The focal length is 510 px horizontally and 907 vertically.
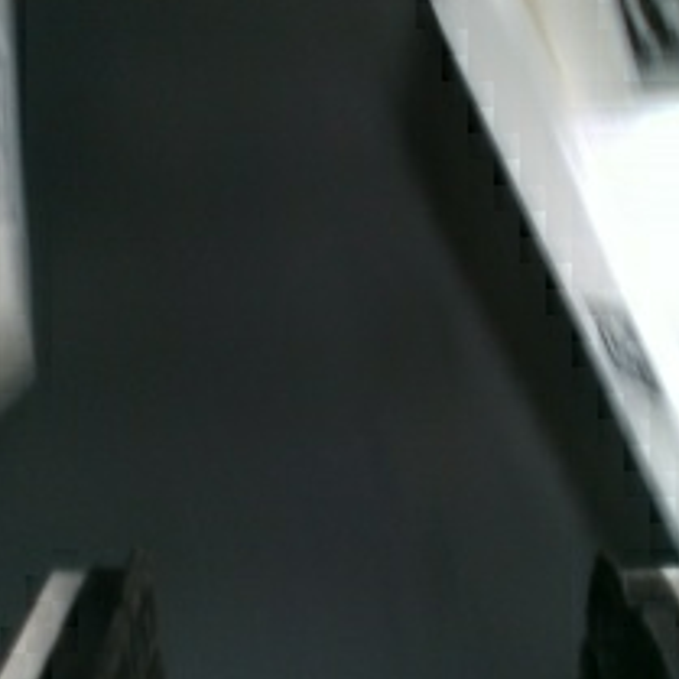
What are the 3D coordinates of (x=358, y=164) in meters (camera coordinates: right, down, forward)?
(0.006, -0.030, 0.157)

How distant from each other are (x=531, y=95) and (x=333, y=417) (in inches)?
3.13

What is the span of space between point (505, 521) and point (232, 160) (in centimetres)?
11.4

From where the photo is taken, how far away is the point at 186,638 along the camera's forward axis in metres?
0.167

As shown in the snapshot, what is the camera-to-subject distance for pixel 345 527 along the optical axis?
0.563 ft

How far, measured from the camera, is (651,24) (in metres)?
0.160

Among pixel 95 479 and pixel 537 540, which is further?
pixel 537 540

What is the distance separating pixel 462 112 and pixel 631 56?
2.13 inches

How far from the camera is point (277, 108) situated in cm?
15.1

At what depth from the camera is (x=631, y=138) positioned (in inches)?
6.48

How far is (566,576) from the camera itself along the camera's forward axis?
0.609 feet

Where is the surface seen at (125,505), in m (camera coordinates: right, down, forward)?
(-0.066, 0.029, 0.159)

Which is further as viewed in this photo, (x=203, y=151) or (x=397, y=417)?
(x=397, y=417)

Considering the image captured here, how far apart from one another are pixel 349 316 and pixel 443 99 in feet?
0.157

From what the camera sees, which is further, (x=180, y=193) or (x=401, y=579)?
(x=401, y=579)

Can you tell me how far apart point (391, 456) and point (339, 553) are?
0.025 m

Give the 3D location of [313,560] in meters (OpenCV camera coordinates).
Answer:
(-0.009, 0.041, 0.171)

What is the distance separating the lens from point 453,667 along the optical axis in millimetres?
183

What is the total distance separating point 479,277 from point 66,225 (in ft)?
0.410

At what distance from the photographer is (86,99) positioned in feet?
0.467

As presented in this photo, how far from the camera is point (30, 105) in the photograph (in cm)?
14.0
